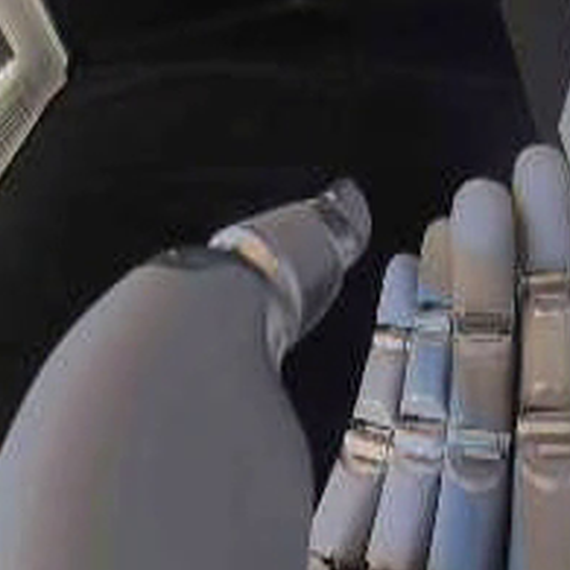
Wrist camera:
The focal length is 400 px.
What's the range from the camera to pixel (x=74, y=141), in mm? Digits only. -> 940
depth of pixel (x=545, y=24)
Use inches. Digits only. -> 15.3
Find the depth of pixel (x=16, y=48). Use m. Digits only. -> 1.050
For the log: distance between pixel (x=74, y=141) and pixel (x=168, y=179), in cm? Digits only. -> 38.8
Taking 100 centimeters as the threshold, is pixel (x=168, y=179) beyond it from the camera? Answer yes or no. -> No.
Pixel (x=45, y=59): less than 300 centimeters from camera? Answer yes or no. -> Yes.
